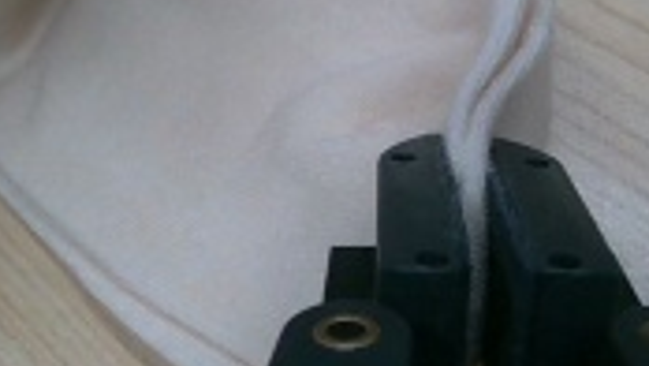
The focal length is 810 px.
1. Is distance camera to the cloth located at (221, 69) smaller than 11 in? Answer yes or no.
Yes
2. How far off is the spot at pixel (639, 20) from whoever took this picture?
5.2 in
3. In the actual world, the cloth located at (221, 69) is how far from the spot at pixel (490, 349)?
2.6 in
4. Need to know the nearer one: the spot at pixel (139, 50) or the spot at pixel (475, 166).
The spot at pixel (475, 166)
